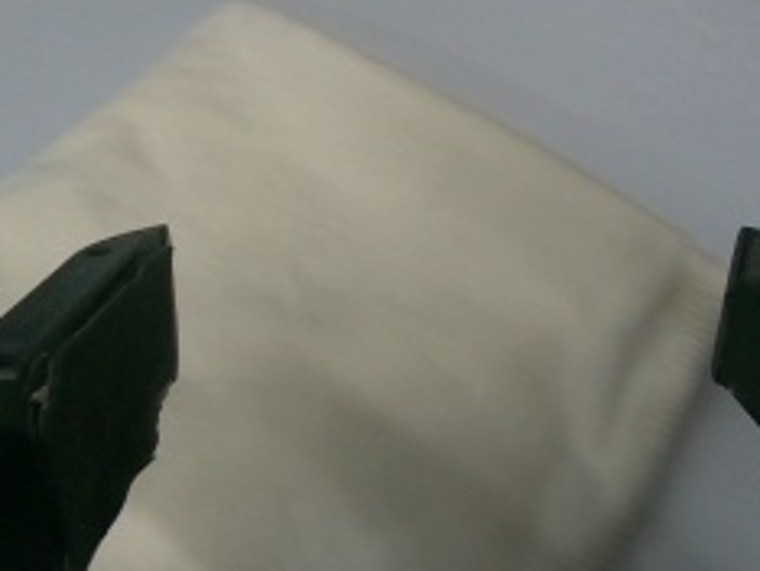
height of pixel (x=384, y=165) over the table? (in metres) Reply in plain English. Measured up from the table, pixel (x=384, y=165) is at 0.000 metres.
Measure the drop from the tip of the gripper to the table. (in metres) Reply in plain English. The fingertips are 0.044 metres off the table.
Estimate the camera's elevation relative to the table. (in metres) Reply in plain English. The camera is 0.145 metres above the table.
